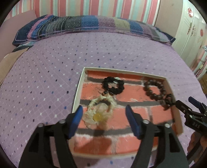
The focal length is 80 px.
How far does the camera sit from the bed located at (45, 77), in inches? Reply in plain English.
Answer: Looking through the camera, the bed located at (45, 77) is about 10 inches away.
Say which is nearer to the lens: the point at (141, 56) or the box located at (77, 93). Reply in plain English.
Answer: The point at (141, 56) and the box located at (77, 93) differ in depth, and the closer of them is the box located at (77, 93).
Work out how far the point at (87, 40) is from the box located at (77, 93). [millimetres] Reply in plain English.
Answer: Between the point at (87, 40) and the box located at (77, 93), the distance is 414 millimetres.
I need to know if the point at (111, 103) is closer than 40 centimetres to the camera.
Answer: yes
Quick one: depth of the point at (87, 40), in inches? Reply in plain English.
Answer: The point at (87, 40) has a depth from the camera of 18 inches.
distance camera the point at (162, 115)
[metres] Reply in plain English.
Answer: Measured from the camera, the point at (162, 115) is 0.19 metres away.
